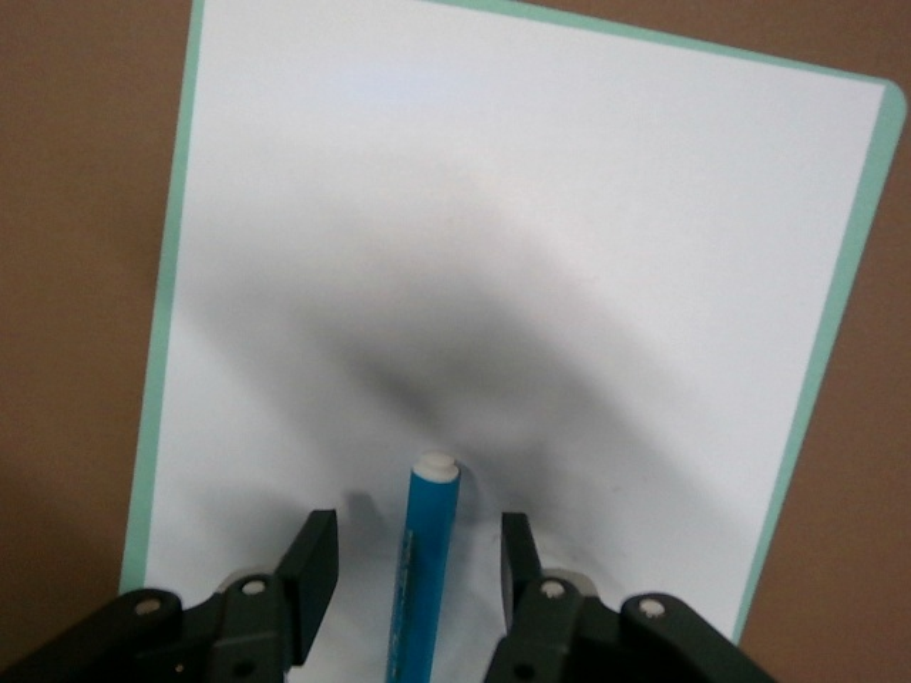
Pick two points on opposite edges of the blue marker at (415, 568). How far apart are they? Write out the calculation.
Real size ≈ 1.5 cm
Endpoints: (399, 566), (445, 572)
Size in the image = √((445 − 399)² + (572 − 566)²) = 46 px
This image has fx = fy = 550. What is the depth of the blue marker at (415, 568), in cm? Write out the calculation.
Depth = focal length × real size / size in the image = 550 × 1.5 / 46 = 17.9 cm
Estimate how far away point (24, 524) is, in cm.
19.7
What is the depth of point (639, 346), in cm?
18.0
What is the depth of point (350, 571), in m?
0.194
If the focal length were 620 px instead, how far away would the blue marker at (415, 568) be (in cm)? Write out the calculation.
Depth = focal length × real size / size in the image = 620 × 1.5 / 46 = 20.2 cm
